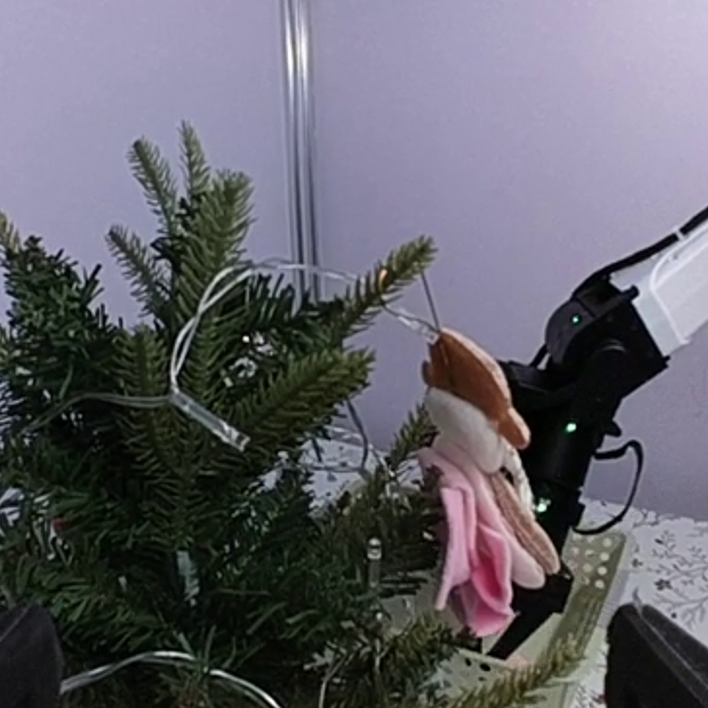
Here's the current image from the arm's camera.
Which way is the tree seen at (69, 460) from the gripper, left or right?
=> left
how far away is the tree seen at (69, 460) from the camera in this shot
Give it in mm.
=> 207
